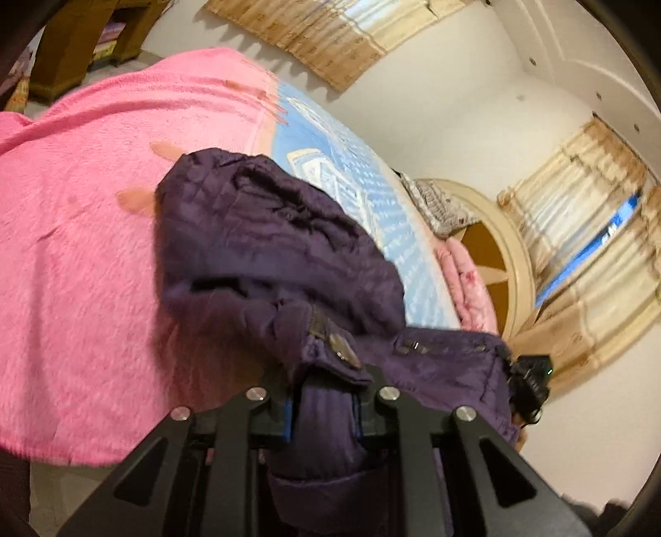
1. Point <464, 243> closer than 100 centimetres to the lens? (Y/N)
N
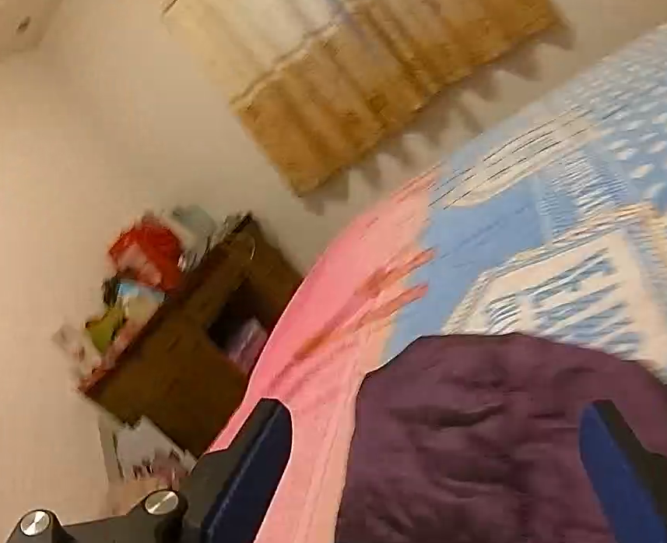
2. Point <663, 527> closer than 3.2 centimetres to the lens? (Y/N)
N
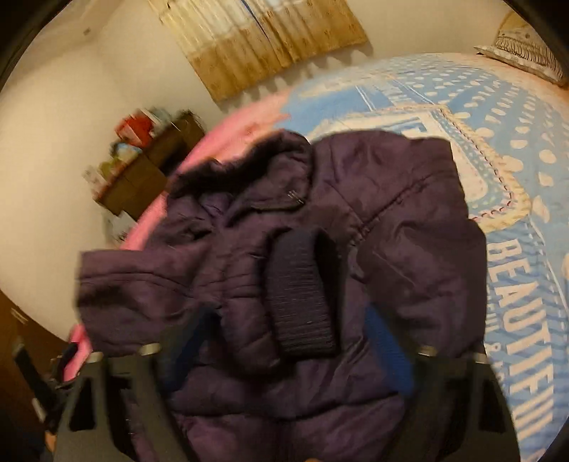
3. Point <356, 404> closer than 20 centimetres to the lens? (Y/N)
Y
